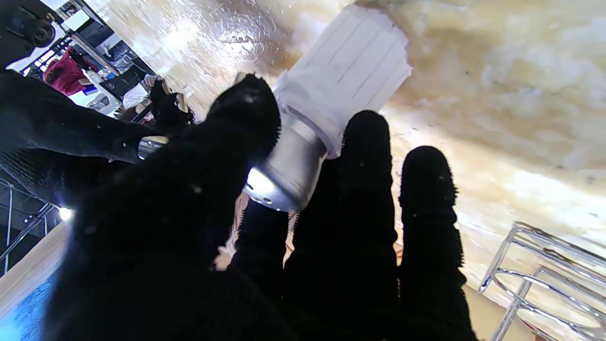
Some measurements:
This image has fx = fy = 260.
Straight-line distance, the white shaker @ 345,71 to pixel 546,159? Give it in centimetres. around 9.6 centimeters
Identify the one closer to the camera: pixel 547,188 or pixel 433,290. pixel 433,290
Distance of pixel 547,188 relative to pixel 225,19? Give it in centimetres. around 24.0 centimeters
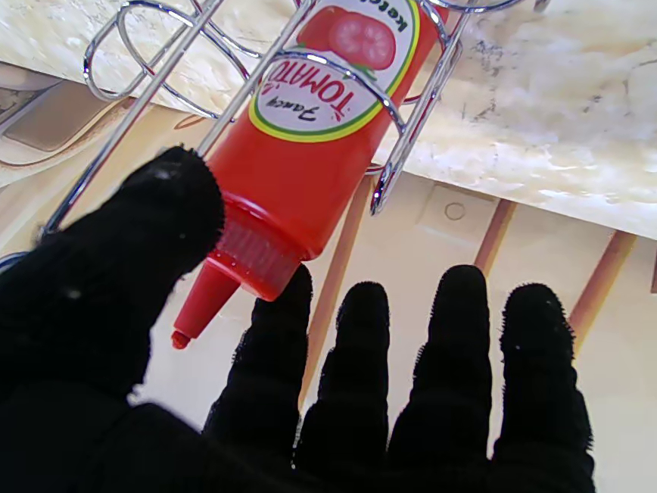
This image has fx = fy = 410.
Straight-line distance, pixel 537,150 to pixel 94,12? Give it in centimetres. around 30.6 centimeters
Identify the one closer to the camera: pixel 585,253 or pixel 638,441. pixel 638,441
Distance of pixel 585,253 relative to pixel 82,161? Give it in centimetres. around 38.6 centimeters
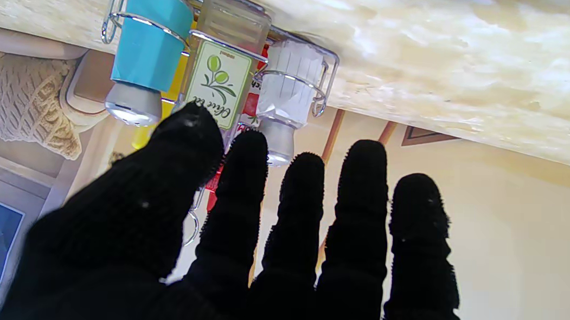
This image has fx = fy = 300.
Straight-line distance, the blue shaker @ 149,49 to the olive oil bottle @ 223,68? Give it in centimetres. around 5.0 centimeters
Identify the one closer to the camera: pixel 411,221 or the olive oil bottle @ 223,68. pixel 411,221
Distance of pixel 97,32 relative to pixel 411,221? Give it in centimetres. around 43.1 centimeters
